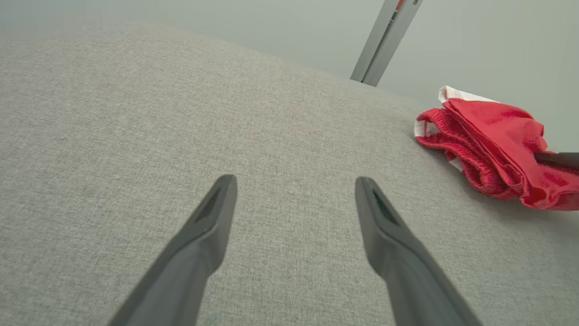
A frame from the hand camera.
What's the distance from my viewpoint to the surface at (447,29) (cm)? Roughly is fine. Reply in plain English.
Answer:
The surface at (447,29) has a depth from the camera of 69 centimeters.
What's the camera's distance to the surface at (394,117) (cm)? Roughly is fine. Reply in plain English.
Answer:
From where the picture was taken, the surface at (394,117) is about 38 centimeters away.
I want the depth gap: how far behind the surface at (165,277) is the surface at (566,91) (cm)? Roughly is fine. Reply in plain English.
Answer:
The surface at (566,91) sits deeper in the scene than the surface at (165,277), by 70 centimeters.
Tell me how far it is between the surface at (566,91) and the surface at (394,117). Report lengths in cm. Roughly is fine. Reply in plain English.
Answer:
The segment joining the surface at (566,91) and the surface at (394,117) has a length of 73 centimeters.
distance camera the surface at (254,153)
Report lengths in cm. Roughly is fine. Reply in plain English.
Answer:
The depth at the surface at (254,153) is 24 centimeters.
Checking: how far is the surface at (314,141) from the surface at (254,153) (cm)? Roughly is fine. Reply in plain English.
Answer:
The segment joining the surface at (314,141) and the surface at (254,153) has a length of 7 centimeters.
